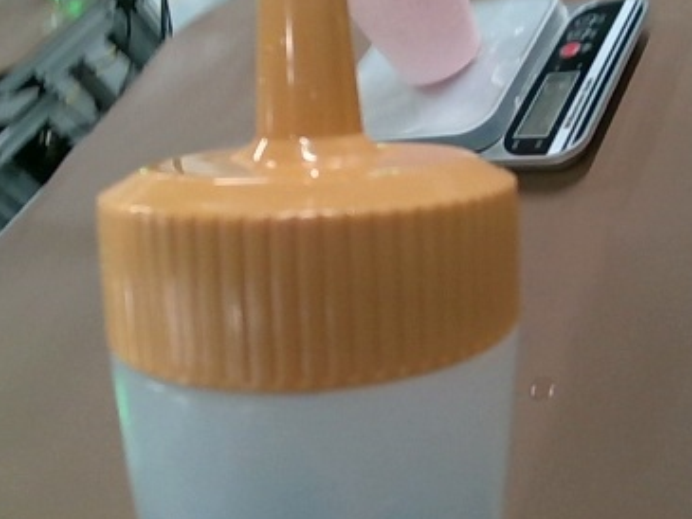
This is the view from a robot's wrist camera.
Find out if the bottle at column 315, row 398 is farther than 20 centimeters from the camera No.
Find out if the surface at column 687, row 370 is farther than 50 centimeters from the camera No.
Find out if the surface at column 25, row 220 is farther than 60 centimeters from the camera Yes.
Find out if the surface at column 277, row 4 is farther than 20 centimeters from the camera No.
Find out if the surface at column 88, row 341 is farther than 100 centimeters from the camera No.
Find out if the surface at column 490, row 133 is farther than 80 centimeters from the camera No.
